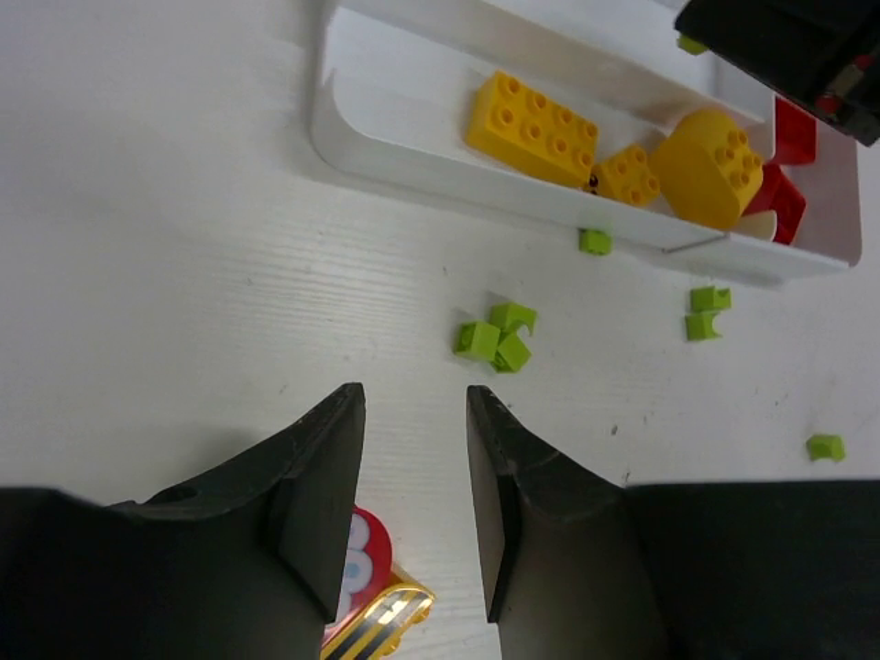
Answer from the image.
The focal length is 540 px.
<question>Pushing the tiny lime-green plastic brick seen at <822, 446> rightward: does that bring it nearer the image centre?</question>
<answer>No</answer>
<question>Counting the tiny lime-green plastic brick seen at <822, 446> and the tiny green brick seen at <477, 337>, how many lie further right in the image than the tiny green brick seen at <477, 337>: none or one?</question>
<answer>One</answer>
